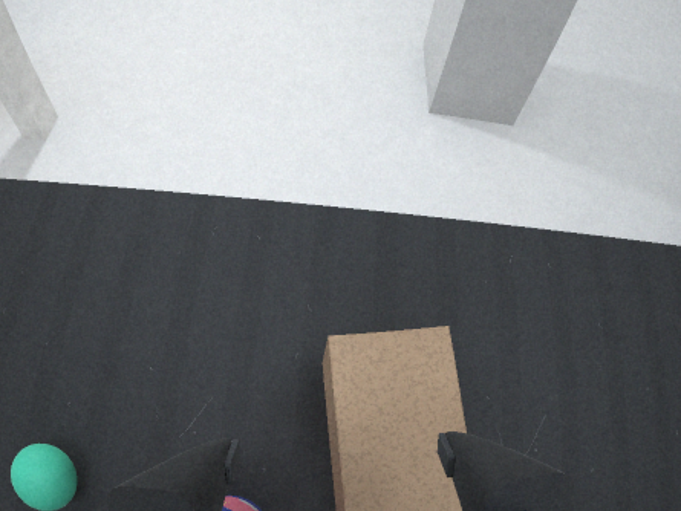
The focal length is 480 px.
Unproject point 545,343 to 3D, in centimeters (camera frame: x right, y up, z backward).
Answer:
(13.8, -6.0, -29.7)

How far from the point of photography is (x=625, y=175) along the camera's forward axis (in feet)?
5.102

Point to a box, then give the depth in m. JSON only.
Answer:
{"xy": [391, 426], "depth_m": 0.210}

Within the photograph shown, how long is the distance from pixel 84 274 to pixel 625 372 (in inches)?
15.04

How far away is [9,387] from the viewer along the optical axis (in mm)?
250

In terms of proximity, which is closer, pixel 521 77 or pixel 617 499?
pixel 617 499

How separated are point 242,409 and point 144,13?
6.609ft

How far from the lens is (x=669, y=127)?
172.2 cm

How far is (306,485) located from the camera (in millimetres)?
248

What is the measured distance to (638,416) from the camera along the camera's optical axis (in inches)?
10.88

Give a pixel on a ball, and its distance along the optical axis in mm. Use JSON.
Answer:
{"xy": [43, 476], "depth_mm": 198}

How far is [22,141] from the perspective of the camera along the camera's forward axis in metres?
1.395

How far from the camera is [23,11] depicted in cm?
173.6

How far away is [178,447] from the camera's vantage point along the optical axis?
0.250 metres

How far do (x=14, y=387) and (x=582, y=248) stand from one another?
41.5cm

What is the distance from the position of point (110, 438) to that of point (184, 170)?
1.250 metres

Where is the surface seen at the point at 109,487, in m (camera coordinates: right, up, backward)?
(-0.134, -0.137, -0.233)
